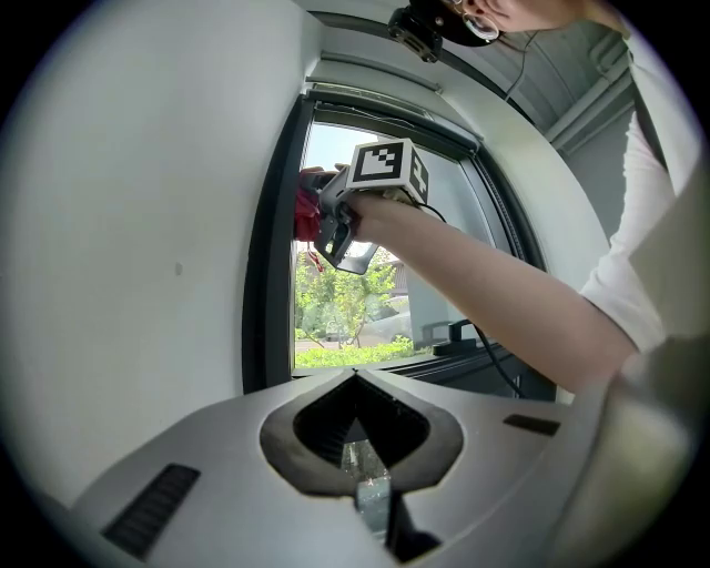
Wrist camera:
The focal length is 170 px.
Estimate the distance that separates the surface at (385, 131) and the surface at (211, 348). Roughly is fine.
0.78 m.
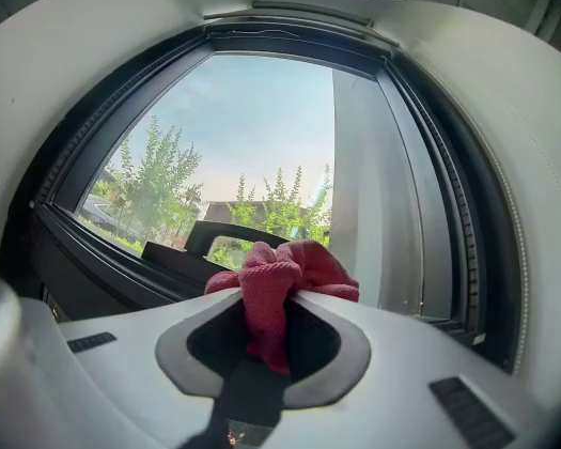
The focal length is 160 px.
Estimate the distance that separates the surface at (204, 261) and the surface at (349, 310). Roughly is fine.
0.13 m.
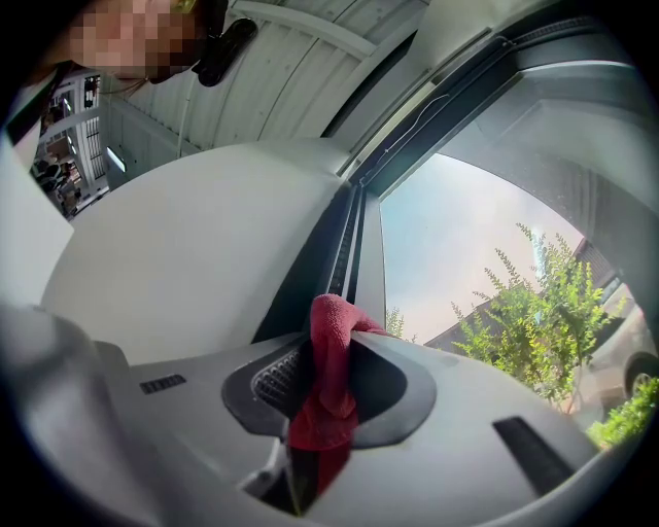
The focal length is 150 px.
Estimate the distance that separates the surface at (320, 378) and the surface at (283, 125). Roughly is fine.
1.66 m.
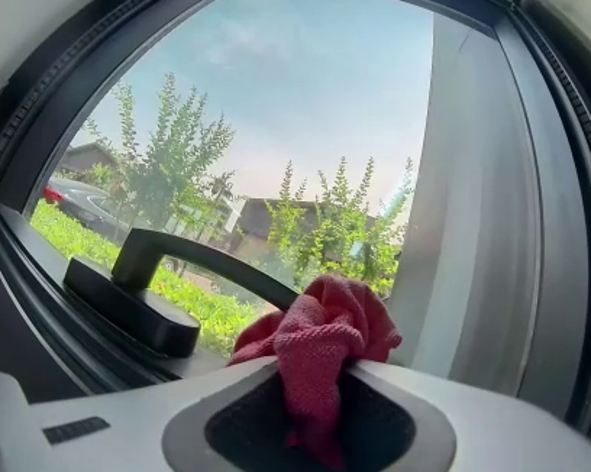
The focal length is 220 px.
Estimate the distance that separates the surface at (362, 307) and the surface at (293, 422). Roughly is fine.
0.07 m.
